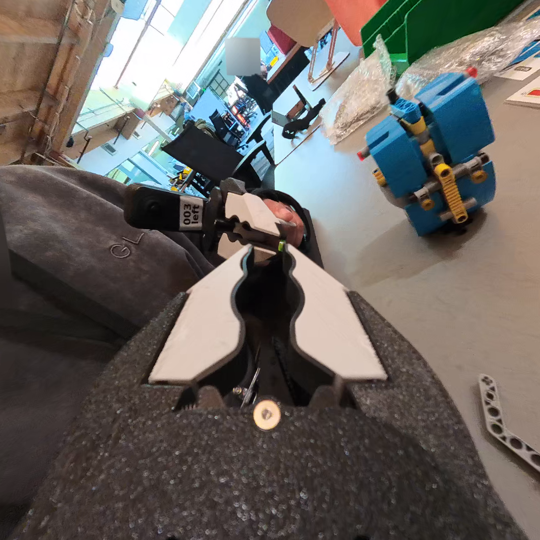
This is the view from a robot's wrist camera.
The distance from the camera to point (188, 21) is 176 in.
The Euclidean distance from point (61, 272) to point (32, 102) measures 235 in.
Comparing point (23, 163) and point (32, 102), the smaller distance from the camera belongs to point (32, 102).
